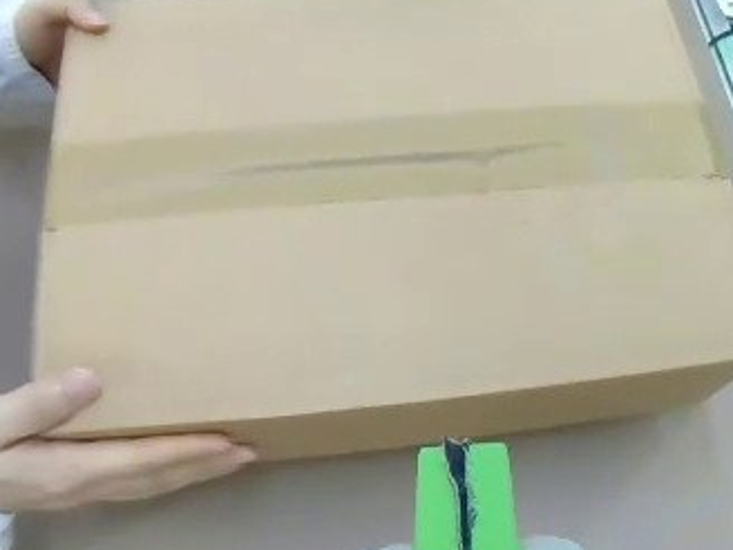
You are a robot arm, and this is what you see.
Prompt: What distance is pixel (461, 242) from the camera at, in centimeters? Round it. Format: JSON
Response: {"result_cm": 41}

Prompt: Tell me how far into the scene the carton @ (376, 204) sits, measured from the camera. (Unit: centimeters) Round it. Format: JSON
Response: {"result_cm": 41}

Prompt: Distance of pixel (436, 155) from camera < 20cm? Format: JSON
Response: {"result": false}

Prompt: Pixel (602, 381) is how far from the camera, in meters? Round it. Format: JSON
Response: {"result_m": 0.39}

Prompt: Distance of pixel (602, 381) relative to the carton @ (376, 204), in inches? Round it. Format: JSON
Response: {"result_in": 6}

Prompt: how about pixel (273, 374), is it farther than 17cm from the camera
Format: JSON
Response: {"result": true}

